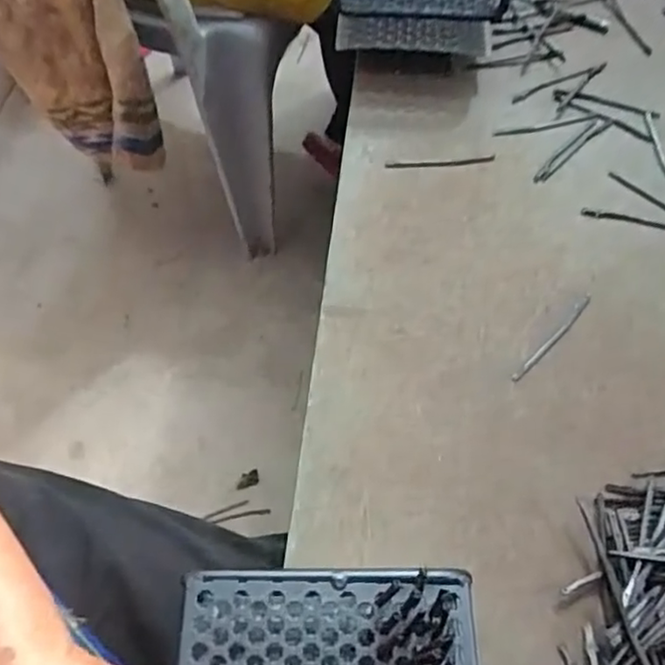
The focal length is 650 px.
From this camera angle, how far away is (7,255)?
4.184ft

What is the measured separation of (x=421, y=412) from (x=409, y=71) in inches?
13.19

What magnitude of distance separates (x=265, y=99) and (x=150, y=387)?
520 mm

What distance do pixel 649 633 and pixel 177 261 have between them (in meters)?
1.039

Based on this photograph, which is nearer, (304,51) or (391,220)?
(391,220)

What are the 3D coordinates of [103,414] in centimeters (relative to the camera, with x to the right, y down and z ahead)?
(-38.8, 13.9, 110.6)

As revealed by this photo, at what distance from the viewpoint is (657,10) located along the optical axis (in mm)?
668

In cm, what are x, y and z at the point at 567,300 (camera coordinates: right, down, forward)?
(18.3, -2.5, 50.7)

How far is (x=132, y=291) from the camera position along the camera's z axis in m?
1.235

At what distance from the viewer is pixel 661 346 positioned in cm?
49.2

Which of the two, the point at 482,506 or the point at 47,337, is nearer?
the point at 482,506

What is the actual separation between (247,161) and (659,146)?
79.4 centimetres

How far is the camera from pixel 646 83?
0.618m

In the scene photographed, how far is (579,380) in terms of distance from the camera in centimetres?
47.6

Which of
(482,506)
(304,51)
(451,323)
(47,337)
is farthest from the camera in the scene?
(304,51)

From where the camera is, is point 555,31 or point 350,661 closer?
point 350,661

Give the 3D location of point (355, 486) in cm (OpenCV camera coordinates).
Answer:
(1.5, 10.2, 43.4)

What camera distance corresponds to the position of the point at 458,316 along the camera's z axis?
501 mm

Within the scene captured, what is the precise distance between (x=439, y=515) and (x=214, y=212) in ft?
3.138

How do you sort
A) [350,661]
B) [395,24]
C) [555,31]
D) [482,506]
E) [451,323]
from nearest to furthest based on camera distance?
[350,661] < [482,506] < [451,323] < [395,24] < [555,31]

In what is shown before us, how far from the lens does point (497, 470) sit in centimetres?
43.8

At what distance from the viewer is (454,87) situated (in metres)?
0.612

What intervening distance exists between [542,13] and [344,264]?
0.367 m
